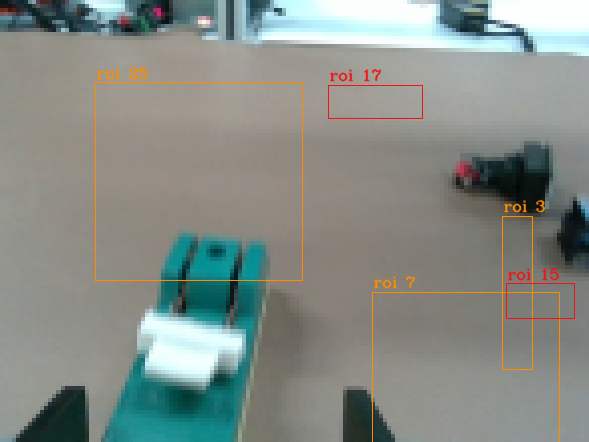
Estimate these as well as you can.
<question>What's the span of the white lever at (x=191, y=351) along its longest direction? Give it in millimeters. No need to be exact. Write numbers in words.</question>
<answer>Thirty-eight millimetres</answer>
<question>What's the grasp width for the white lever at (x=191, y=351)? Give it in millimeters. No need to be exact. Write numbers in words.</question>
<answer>Twenty-five millimetres</answer>
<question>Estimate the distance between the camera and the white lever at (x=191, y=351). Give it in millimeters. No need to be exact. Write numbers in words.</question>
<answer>One hundred sixty millimetres</answer>
